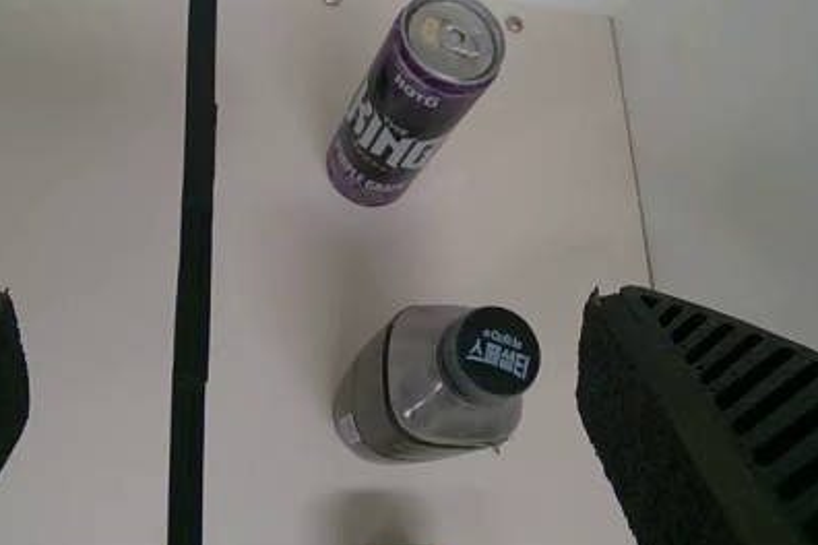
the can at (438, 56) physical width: 2.1 in
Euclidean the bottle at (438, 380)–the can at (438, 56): 6.2 in
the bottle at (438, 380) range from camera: 13.6 in
